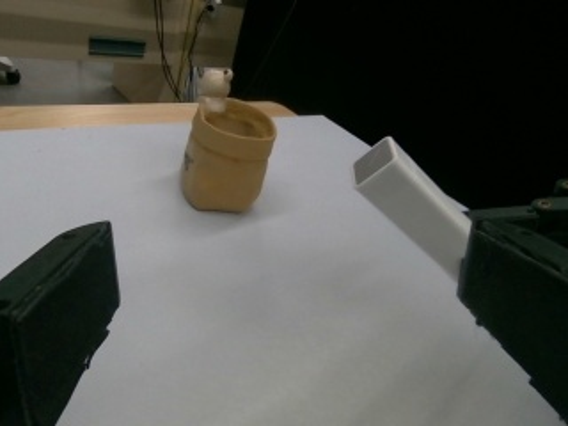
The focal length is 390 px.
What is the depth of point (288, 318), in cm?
25.8
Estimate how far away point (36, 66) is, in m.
1.982
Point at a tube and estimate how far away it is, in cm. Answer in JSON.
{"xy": [409, 199], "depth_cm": 14.5}
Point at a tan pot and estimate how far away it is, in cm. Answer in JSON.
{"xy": [228, 160], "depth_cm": 29.7}
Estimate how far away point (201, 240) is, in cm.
29.7
